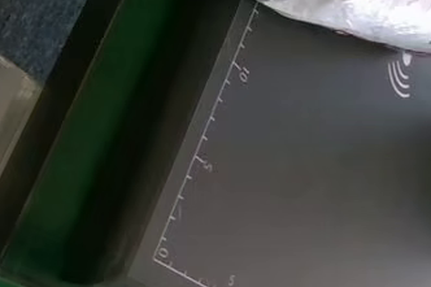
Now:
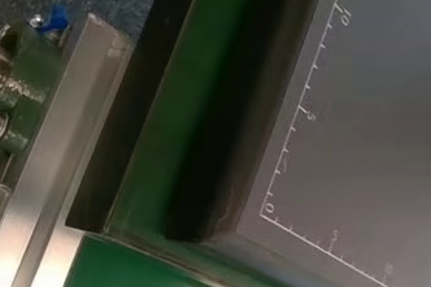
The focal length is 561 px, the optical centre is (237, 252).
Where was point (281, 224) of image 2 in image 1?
[174, 268]
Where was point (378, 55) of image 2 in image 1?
[276, 111]
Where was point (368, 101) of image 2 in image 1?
[266, 154]
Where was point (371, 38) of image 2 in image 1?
[270, 95]
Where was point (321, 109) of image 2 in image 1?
[218, 160]
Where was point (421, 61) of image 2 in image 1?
[320, 118]
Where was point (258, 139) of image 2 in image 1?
[154, 187]
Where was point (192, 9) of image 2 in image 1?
[96, 60]
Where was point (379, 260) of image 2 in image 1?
out of view
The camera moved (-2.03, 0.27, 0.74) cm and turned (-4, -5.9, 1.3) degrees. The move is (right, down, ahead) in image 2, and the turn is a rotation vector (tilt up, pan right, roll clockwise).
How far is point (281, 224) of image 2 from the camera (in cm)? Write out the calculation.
Same point in image 1: (174, 268)
Lens distortion: small
With the camera's turn undone = (174, 268) rotated by (4, 5.9, -1.3) degrees = (232, 230)
Parallax in x = 232 − 281 = -49 px
Pixels from centre = 232 − 237 = -5 px
Depth = (focal length × move right − pixels from centre × move ahead) / parallax = (561 × (-2.03) − (-5) × 0.74) / (-49) = (-1138.83 − (-3.7)) / (-49) = -1135.13 / (-49) = 23.2 cm
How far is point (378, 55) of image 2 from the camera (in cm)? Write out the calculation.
Same point in image 1: (276, 111)
Lens distortion: small
With the camera's turn undone = (276, 111) rotated by (4, 5.9, -1.3) degrees = (332, 65)
Parallax in x = 332 − 378 = -46 px
Pixels from centre = 332 − 237 = 95 px
Depth = (focal length × move right − pixels from centre × move ahead) / parallax = (561 × (-2.03) − 95 × 0.74) / (-46) = (-1138.83 − 70.3) / (-46) = -1209.13 / (-46) = 26.3 cm
